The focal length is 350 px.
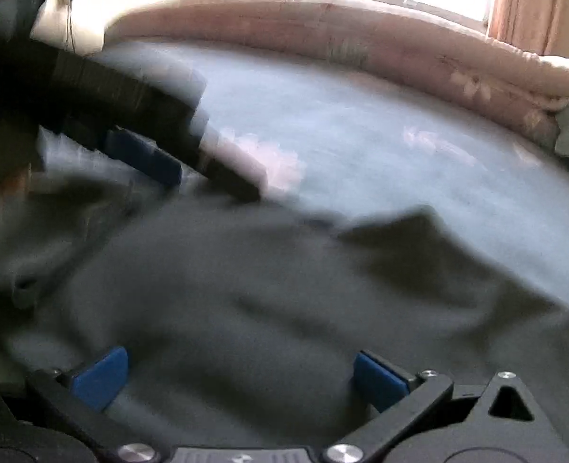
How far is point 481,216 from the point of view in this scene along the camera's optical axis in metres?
0.312

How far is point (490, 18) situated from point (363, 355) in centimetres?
249.2

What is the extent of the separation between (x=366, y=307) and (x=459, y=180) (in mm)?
268

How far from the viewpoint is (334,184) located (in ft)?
1.016

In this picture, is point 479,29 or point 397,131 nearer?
point 397,131

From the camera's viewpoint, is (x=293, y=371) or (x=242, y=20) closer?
(x=293, y=371)

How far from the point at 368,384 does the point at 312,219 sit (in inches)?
4.91

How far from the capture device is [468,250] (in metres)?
0.223

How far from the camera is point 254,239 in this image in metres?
0.208

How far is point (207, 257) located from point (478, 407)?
150 mm

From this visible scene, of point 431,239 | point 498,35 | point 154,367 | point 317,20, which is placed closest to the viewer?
point 154,367

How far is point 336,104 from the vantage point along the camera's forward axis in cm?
54.2

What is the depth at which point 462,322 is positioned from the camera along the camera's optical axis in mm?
184

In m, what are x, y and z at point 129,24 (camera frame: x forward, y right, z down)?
(1.186, -0.604, -0.882)

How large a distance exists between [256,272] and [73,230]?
4.32 inches

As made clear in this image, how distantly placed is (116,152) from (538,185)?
552 mm

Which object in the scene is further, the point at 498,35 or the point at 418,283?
the point at 498,35

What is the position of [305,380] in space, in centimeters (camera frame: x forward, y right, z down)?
(14.3, 1.0, 6.4)

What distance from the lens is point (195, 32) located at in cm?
107.1

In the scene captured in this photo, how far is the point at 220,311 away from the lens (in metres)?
0.160

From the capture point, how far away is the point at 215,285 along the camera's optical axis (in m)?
0.171

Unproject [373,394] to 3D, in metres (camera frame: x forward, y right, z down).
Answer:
(0.120, 0.035, 0.060)

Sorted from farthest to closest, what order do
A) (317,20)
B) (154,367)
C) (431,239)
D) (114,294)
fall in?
(317,20) > (431,239) > (114,294) > (154,367)
